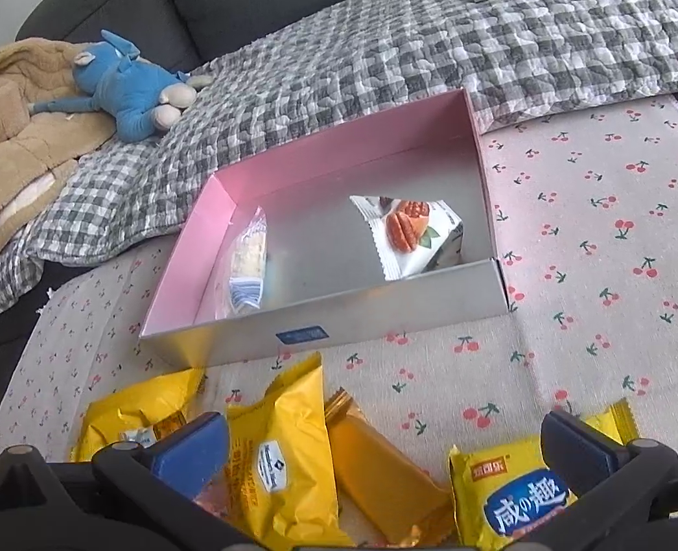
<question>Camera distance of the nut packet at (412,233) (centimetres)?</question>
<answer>Maybe 26.0 cm.</answer>
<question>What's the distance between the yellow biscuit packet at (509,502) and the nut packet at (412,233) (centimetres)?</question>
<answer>Close to 14.9 cm.</answer>
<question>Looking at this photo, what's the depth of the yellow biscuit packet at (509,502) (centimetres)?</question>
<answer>The camera is 16.4 cm from the yellow biscuit packet at (509,502).</answer>
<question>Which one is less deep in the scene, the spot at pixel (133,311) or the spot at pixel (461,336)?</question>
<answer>The spot at pixel (461,336) is closer.</answer>
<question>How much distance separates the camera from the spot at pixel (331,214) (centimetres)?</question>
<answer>The depth is 39.6 cm.</answer>
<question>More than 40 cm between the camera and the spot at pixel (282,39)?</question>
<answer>yes</answer>
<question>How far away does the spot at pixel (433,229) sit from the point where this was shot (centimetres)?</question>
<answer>Approximately 26.3 cm.</answer>
